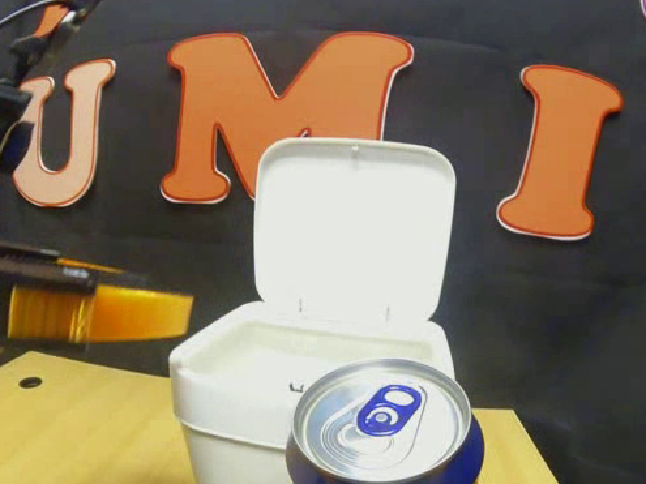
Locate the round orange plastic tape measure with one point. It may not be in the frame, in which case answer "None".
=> None
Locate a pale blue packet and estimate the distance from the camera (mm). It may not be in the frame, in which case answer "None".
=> None
